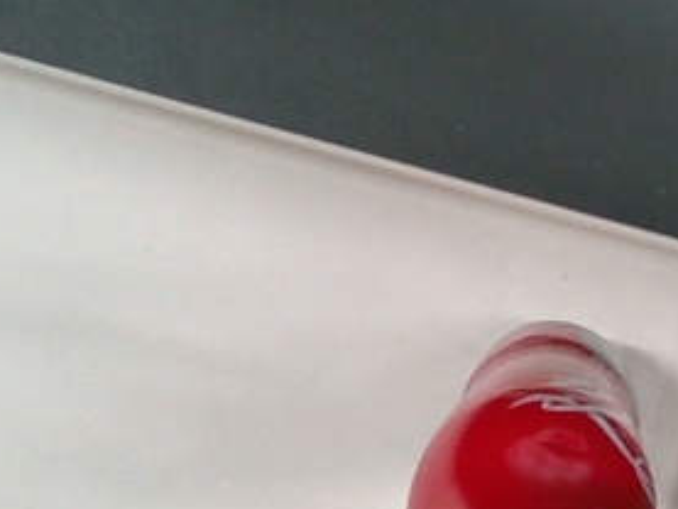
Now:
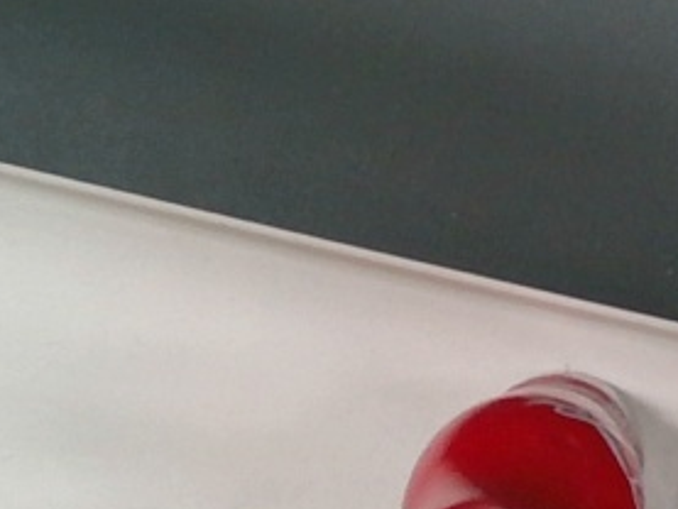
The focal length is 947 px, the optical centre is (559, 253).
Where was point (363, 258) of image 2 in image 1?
[374, 165]
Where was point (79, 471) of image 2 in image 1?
[99, 356]
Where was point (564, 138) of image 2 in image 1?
[569, 58]
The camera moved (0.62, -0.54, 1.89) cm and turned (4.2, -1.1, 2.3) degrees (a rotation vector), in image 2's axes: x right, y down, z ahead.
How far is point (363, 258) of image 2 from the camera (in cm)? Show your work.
In image 1: (374, 165)
Lens distortion: small
With the camera's turn undone = (374, 165) rotated by (-4.2, 1.1, -2.3) degrees = (392, 242)
Parallax in x = 392 - 363 = 29 px
Pixels from centre = 392 - 559 = -167 px
Depth = (focal length × move right - pixels from centre × move ahead) / parallax = (947 × 0.62 - (-167) × 1.89) / 29 = (587.14 - (-315.63)) / 29 = 902.77 / 29 = 31.1 cm
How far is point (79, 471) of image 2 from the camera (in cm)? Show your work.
In image 1: (99, 356)
Lens distortion: small
With the camera's turn undone = (99, 356) rotated by (-4.2, 1.1, -2.3) degrees = (122, 444)
Parallax in x = 122 - 79 = 43 px
Pixels from centre = 122 - 559 = -437 px
Depth = (focal length × move right - pixels from centre × move ahead) / parallax = (947 × 0.62 - (-437) × 1.89) / 43 = (587.14 - (-825.93)) / 43 = 1413.07 / 43 = 32.9 cm
